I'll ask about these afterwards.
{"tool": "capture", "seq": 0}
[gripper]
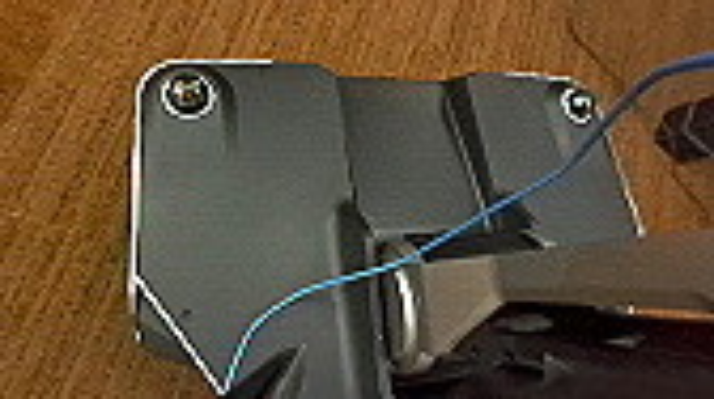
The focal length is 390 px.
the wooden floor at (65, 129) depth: 645 mm
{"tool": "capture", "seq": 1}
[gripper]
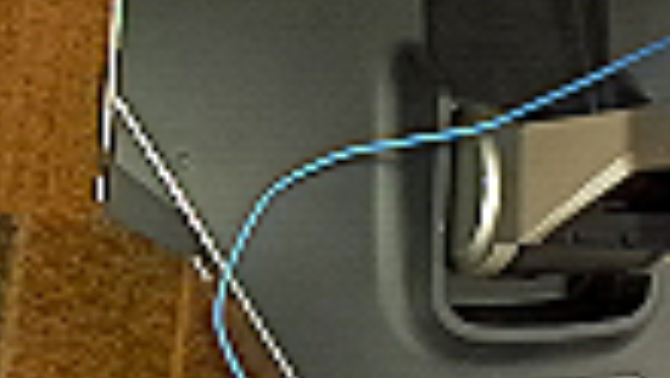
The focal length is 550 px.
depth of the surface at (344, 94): 411 mm
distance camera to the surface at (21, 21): 652 mm
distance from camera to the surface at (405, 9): 432 mm
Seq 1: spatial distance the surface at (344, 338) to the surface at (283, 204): 102 mm
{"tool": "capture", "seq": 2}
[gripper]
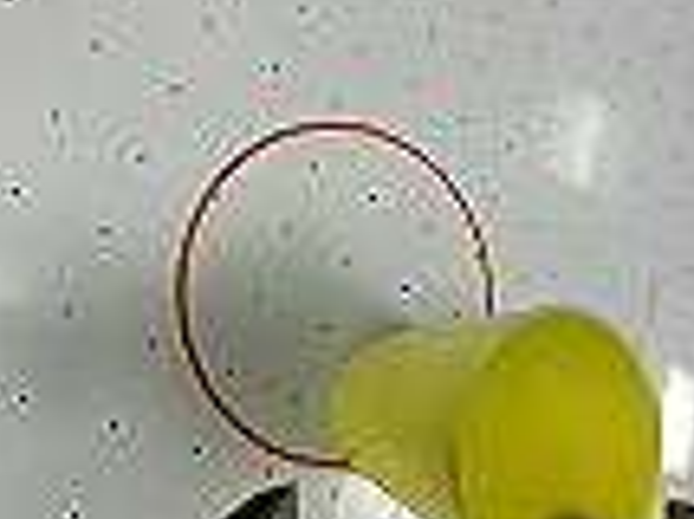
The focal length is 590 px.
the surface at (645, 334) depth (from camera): 282 mm
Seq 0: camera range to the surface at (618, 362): 215 mm
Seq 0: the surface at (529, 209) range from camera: 515 mm
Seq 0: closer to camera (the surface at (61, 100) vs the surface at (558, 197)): the surface at (558, 197)
